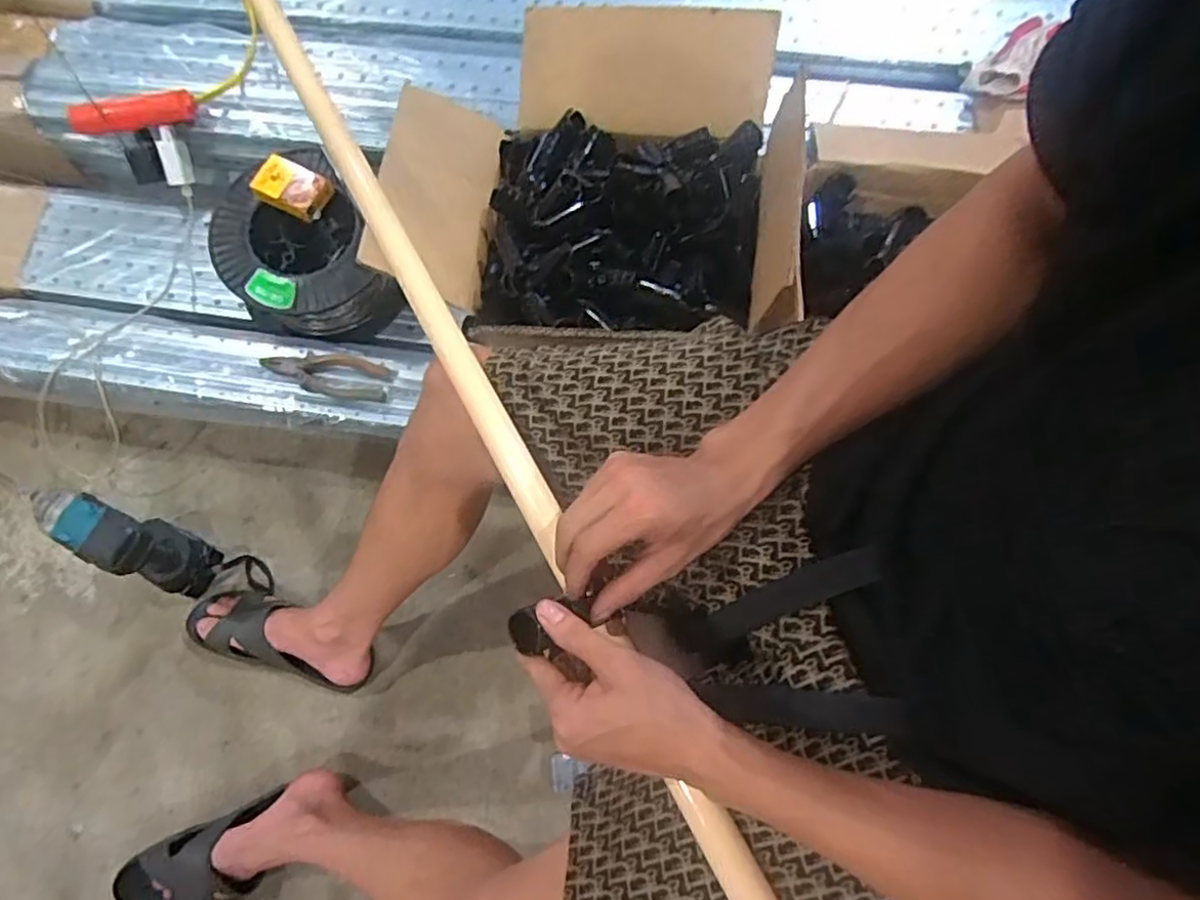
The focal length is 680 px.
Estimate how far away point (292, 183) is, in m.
0.859
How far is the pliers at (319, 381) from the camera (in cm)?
86.4
